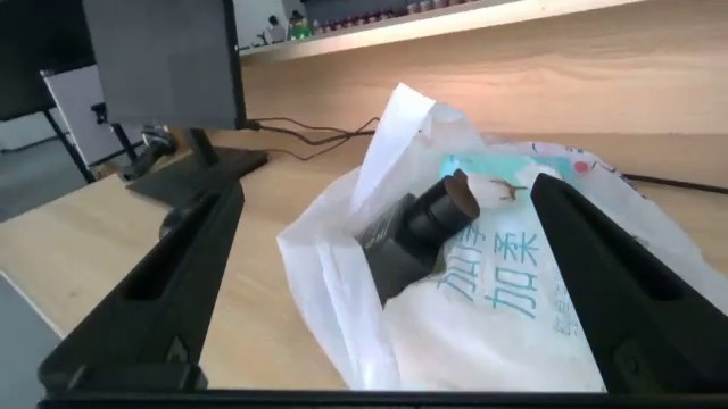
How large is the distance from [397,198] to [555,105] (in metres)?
0.314

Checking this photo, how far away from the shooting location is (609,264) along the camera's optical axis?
0.085m

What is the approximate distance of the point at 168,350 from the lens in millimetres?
74

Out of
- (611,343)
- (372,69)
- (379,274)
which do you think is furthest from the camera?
(372,69)

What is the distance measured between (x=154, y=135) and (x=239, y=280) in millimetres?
619

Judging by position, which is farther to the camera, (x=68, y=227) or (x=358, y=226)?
(x=68, y=227)

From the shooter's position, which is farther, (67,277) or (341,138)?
(341,138)

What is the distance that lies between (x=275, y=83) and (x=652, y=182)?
0.611 m

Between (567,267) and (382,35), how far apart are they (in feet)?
1.329

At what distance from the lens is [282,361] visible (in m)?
0.282

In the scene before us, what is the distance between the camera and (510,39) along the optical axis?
1.542 feet

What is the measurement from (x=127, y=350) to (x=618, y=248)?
108mm

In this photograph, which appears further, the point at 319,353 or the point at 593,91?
the point at 593,91

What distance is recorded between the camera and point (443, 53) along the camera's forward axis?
20.53 inches

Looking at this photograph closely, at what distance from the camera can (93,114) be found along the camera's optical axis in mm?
1043

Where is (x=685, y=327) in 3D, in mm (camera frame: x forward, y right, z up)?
(69, 60, -23)

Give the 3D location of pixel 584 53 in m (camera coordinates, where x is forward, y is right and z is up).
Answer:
(0.438, 0.265, 0.181)

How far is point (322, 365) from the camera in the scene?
272 mm

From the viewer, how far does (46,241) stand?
1.869 ft

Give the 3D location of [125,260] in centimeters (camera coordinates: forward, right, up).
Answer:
(46.4, -29.8, -7.0)

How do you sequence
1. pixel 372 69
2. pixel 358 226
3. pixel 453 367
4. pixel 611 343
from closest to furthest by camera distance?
pixel 611 343 → pixel 453 367 → pixel 358 226 → pixel 372 69

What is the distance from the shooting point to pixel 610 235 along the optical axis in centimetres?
9.3

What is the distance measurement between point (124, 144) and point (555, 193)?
128.2 cm
